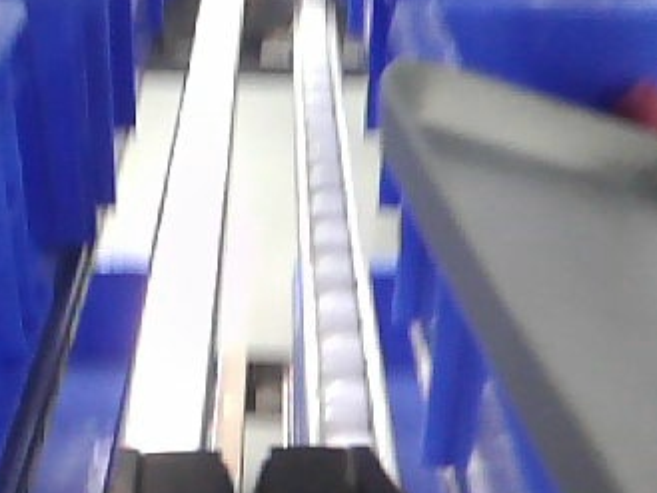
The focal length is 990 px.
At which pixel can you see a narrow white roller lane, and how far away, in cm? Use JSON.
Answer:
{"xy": [324, 198], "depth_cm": 65.4}

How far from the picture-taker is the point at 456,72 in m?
0.40

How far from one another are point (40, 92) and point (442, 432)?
25.6 centimetres

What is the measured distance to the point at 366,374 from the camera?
0.50 m

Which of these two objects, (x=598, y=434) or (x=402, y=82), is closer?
(x=598, y=434)

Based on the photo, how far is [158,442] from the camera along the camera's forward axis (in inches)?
15.88

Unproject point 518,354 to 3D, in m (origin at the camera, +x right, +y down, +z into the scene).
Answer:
(0.052, 0.030, 0.279)

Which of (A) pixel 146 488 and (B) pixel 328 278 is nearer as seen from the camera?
(A) pixel 146 488

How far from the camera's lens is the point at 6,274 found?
0.42m

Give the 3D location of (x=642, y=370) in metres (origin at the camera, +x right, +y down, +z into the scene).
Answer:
(0.095, 0.038, 0.313)

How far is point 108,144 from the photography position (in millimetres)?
563

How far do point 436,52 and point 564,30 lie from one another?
94 mm

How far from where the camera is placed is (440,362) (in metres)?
0.42

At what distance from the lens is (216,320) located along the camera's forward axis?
19.48 inches

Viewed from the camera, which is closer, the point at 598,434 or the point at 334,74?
the point at 598,434

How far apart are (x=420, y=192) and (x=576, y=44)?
0.501 feet

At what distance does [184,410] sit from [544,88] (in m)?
0.23

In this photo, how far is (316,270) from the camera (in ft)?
1.92
